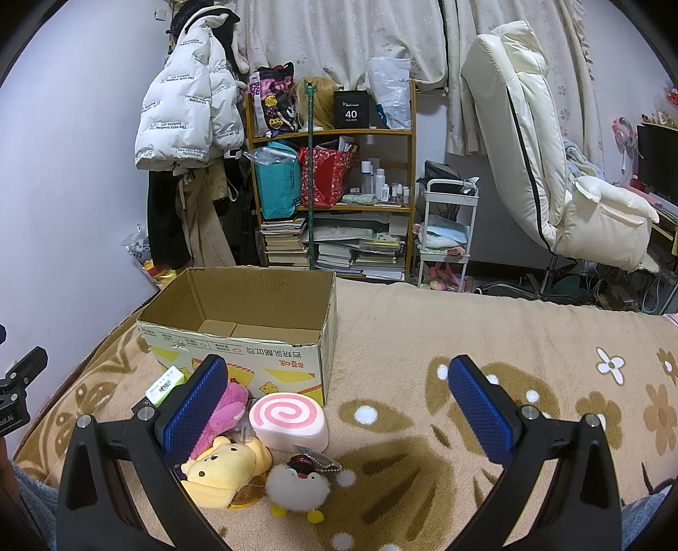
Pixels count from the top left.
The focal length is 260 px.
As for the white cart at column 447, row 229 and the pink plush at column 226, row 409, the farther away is the white cart.
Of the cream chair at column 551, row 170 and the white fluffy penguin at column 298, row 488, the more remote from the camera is the cream chair.
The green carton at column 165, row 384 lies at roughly 0.227 meters from the camera.
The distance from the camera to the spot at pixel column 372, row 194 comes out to 1.053 meters.
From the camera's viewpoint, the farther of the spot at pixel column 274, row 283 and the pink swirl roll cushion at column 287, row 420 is the spot at pixel column 274, row 283.
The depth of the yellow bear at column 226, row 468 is 0.181 meters.
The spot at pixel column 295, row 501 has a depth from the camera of 0.170 meters.
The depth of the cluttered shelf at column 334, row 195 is 1.048 meters.
